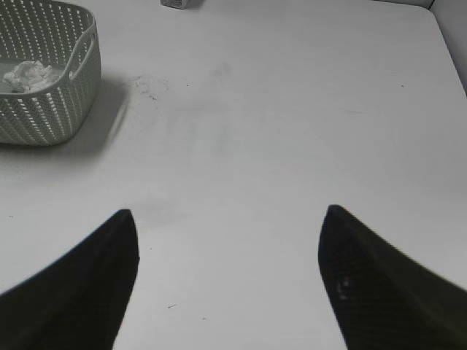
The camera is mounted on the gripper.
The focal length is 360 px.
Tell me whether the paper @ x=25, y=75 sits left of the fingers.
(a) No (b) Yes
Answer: (b)
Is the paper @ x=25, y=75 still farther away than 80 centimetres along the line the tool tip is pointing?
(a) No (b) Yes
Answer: (a)
